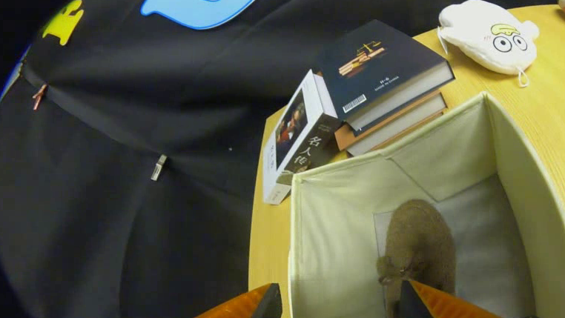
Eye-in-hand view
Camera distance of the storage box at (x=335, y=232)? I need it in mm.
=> Roughly 243 mm
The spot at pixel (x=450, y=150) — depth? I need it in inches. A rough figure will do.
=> Roughly 7 in
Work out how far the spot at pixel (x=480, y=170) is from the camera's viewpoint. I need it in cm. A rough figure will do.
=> Roughly 20 cm
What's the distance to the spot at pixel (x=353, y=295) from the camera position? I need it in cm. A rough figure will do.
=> Roughly 21 cm
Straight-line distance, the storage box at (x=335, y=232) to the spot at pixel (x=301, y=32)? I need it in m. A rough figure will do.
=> Roughly 0.60 m
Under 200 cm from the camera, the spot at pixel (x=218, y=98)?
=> Yes
